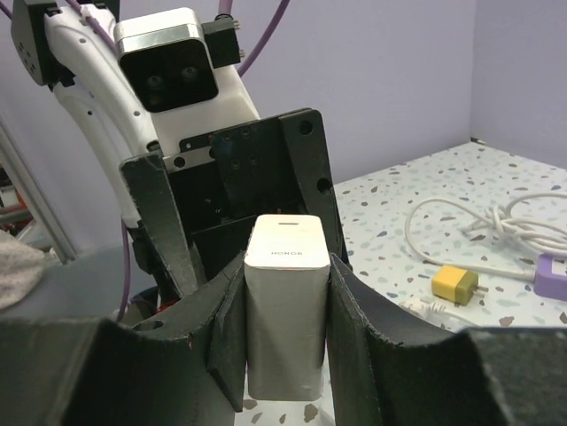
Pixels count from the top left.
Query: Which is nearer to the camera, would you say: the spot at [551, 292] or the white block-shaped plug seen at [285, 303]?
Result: white block-shaped plug seen at [285, 303]
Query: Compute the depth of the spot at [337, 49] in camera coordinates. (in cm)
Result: 75.5
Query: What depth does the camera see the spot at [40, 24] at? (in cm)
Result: 33.5
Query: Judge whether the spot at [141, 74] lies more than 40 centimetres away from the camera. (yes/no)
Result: no
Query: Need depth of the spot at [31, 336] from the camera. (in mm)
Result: 33
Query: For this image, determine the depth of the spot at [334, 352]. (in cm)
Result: 11.0
